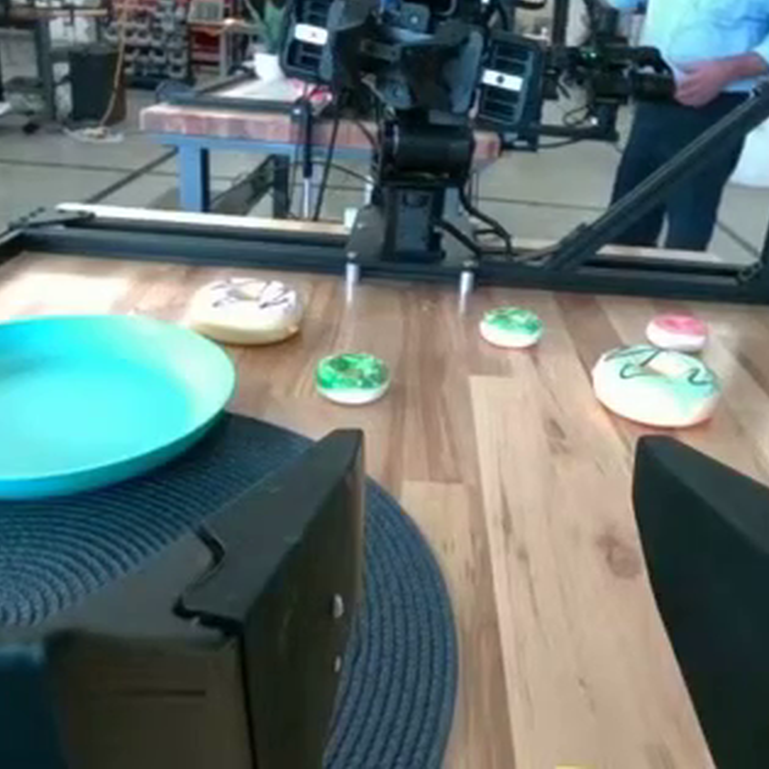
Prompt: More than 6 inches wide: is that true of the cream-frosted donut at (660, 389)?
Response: No.

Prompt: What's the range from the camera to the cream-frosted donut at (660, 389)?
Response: Roughly 21.2 inches.

